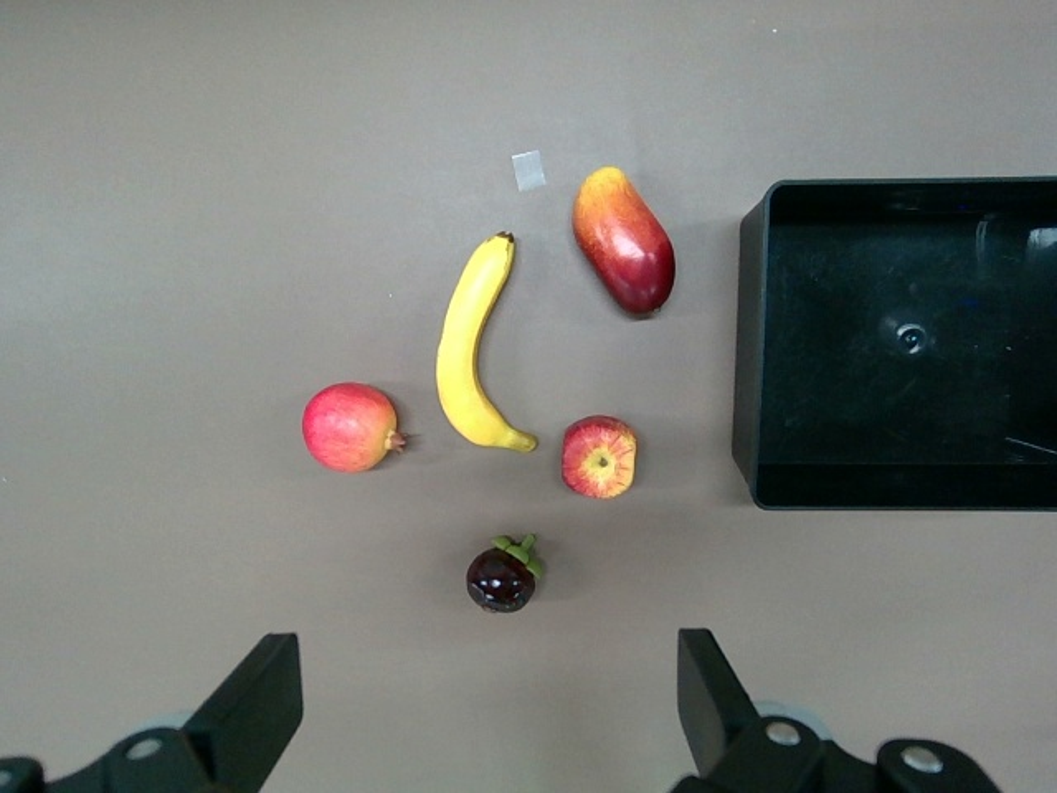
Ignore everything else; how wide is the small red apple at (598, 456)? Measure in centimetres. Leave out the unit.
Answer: 6.0
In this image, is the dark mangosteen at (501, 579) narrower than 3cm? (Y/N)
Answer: N.
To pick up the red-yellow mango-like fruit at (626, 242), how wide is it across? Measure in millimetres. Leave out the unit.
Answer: 61
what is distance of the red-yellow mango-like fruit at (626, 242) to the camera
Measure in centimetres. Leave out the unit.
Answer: 49.5
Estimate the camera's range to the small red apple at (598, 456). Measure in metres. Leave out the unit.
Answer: 0.516
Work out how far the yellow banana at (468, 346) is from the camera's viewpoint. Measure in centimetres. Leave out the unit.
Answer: 53.6
